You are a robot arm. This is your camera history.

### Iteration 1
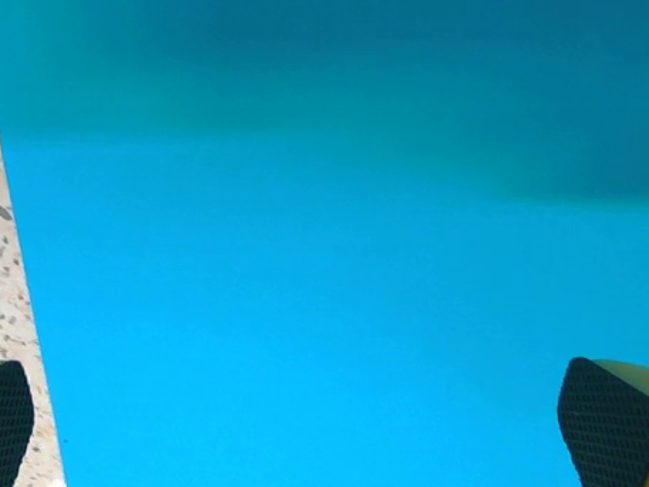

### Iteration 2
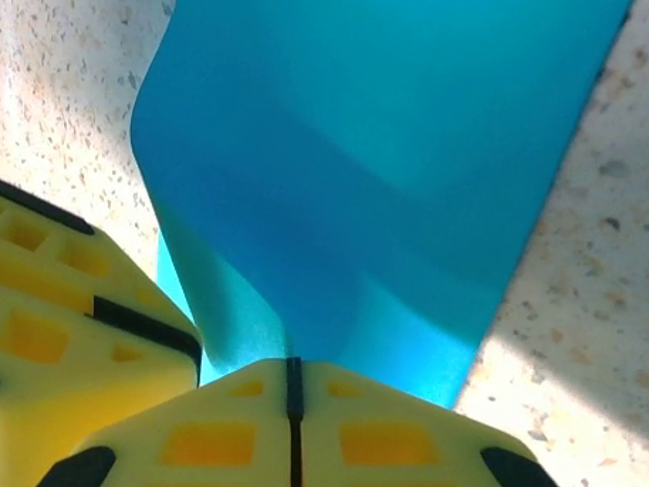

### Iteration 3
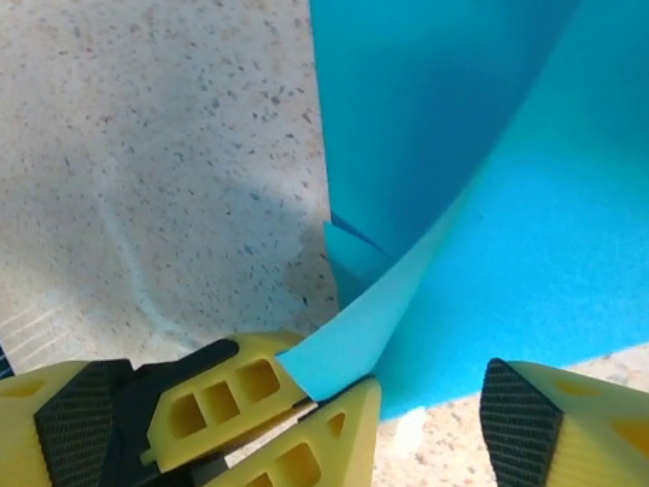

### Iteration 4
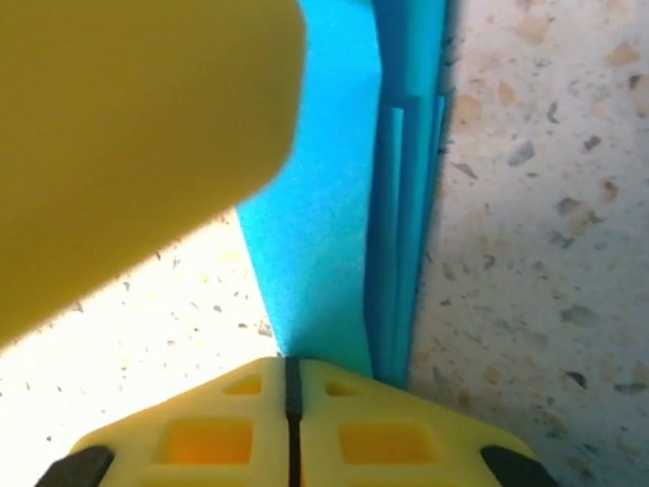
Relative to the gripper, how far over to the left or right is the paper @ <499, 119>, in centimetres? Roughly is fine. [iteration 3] right 5
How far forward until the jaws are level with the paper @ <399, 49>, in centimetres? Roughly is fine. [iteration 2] 3
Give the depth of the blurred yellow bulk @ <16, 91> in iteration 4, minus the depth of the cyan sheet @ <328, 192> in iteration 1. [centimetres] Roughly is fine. -11
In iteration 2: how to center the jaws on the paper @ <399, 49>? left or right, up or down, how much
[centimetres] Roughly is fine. right 2; up 5
